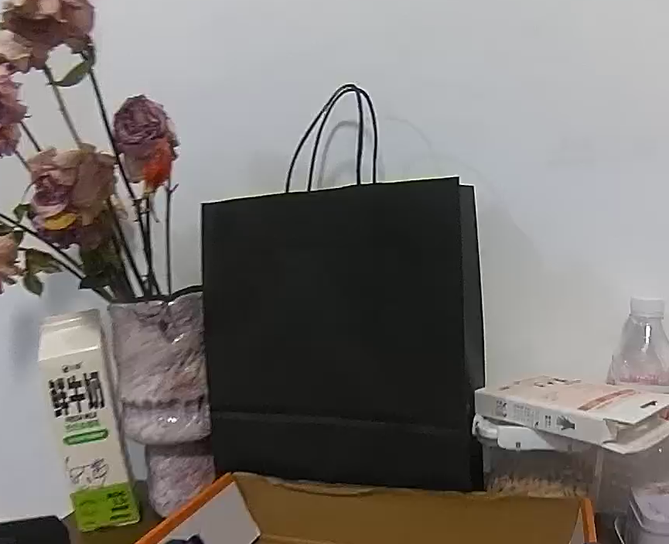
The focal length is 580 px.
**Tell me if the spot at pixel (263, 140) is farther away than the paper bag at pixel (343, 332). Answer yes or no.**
yes

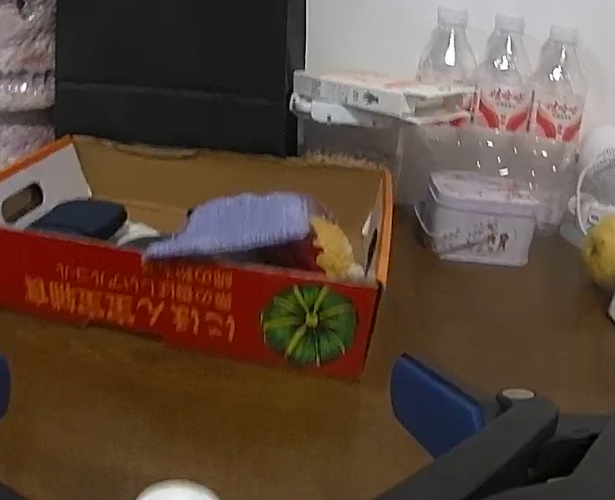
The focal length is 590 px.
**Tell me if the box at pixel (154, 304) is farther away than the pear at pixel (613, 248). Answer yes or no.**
no

